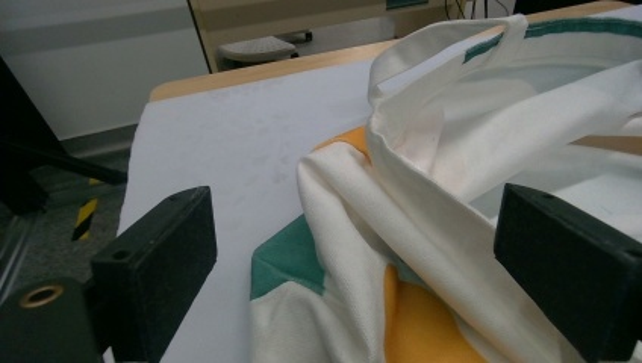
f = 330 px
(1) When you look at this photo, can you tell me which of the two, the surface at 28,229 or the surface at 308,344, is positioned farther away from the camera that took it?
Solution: surface at 28,229
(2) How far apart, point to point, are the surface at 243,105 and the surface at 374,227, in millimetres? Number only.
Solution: 239
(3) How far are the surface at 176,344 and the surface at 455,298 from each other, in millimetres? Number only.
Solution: 139
